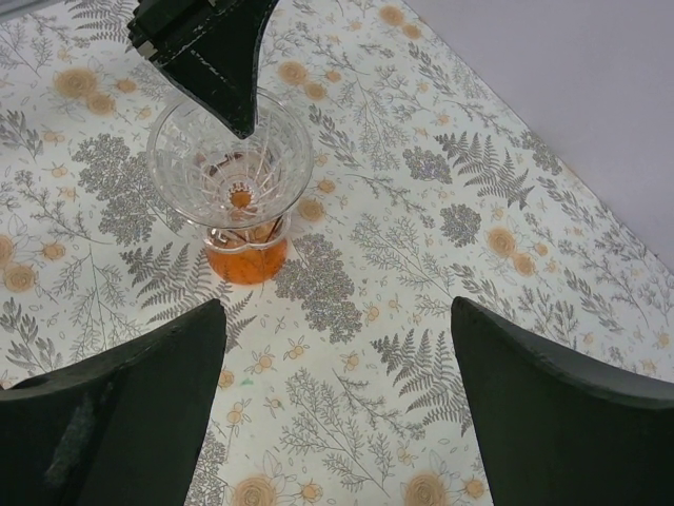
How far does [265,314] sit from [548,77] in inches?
18.95

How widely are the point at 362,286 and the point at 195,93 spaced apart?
0.287 m

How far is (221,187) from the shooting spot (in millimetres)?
333

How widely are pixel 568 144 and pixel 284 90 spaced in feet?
1.333

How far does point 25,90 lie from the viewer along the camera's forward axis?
47.5 cm

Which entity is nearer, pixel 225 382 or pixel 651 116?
pixel 225 382

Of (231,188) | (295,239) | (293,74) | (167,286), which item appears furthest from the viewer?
(293,74)

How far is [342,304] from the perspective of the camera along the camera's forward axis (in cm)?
46.8

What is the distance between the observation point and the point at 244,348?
0.431 m

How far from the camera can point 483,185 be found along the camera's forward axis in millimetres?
561

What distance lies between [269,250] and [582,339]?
405mm

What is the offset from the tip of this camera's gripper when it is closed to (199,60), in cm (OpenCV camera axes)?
(-8.1, -13.4, 9.0)

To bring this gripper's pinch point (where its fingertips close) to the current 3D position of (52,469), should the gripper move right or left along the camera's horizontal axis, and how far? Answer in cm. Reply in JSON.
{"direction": "left", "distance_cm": 4.2}

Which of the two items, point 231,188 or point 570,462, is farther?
point 231,188

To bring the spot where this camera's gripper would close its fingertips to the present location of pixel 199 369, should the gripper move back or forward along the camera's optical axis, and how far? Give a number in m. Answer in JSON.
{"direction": "back", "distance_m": 0.029}

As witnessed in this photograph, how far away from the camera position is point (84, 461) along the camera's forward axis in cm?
6.8

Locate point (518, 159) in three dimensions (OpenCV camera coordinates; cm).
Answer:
(25.5, -14.0, 58.8)

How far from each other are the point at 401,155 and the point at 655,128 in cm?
30.2

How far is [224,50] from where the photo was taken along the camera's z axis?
0.785 feet

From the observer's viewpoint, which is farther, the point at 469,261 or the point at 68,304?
the point at 469,261

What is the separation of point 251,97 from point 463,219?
0.348 metres

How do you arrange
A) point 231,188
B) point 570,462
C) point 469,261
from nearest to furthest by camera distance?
point 570,462 < point 231,188 < point 469,261

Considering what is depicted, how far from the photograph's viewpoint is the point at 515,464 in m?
0.096

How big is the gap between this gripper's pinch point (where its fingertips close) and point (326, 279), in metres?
0.324

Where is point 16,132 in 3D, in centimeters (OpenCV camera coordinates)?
(-36.3, -14.0, 45.6)

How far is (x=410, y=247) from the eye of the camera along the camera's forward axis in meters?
0.508

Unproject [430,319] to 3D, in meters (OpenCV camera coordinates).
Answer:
(0.104, 0.073, 0.483)
